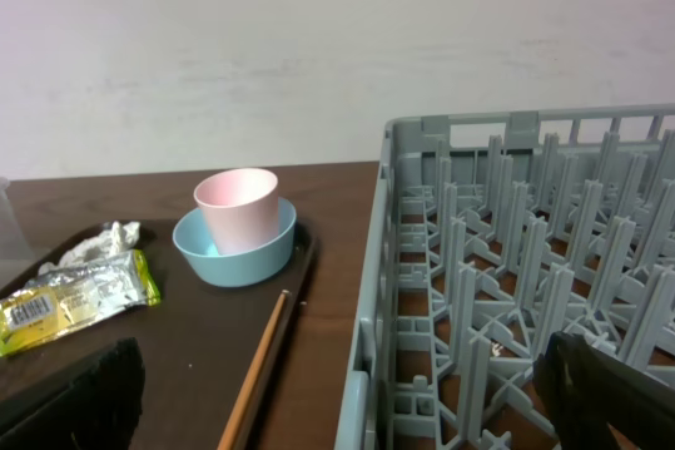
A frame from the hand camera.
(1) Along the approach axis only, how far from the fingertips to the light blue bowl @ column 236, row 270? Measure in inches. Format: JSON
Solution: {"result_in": 9.4}
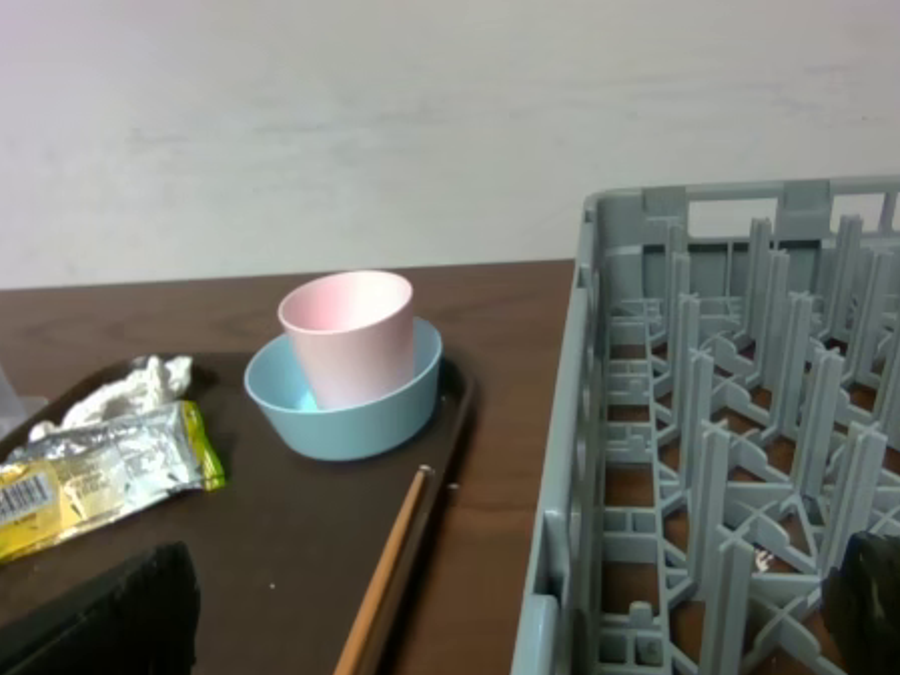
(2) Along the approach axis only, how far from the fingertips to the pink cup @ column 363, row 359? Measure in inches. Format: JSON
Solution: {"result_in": 9.7}
